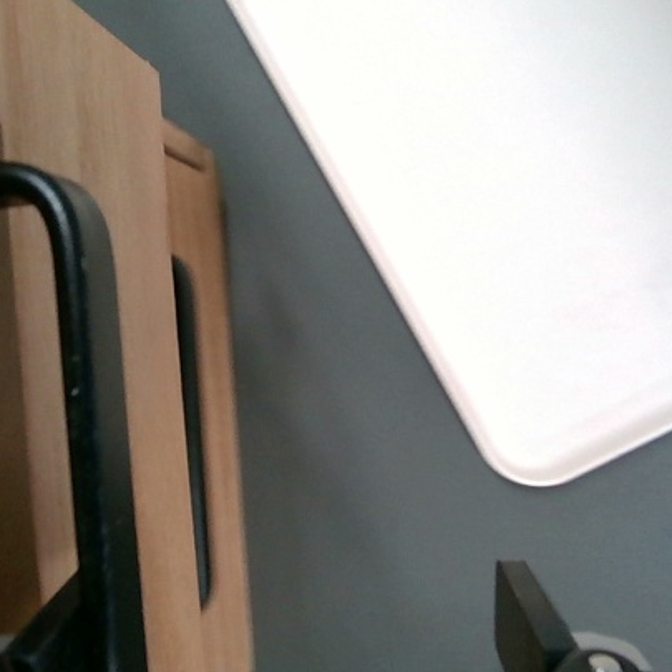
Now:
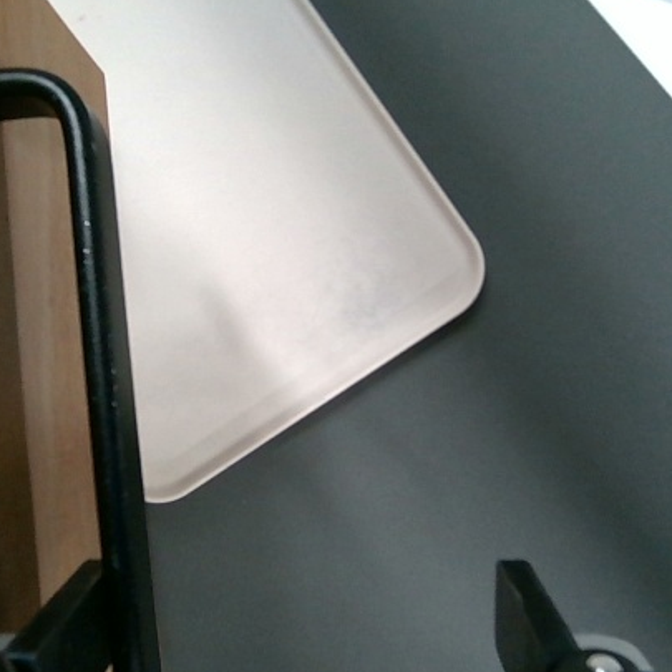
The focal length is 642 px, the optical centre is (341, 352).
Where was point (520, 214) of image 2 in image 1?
out of view
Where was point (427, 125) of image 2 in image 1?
out of view
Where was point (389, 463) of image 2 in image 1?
out of view
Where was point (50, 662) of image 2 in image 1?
on the gripper
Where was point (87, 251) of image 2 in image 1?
moved
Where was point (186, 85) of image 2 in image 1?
[585, 9]
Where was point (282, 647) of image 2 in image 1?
[656, 647]
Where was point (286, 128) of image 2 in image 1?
out of view
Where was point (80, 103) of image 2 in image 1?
moved
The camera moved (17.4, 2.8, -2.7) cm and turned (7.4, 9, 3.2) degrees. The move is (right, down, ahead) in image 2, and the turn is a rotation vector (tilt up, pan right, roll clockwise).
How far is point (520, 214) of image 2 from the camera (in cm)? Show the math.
Same point in image 1: out of view, so can't triangulate
Depth ≈ 41.2 cm
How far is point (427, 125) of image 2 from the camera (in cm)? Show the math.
Same point in image 1: out of view, so can't triangulate
Depth ≈ 42.1 cm
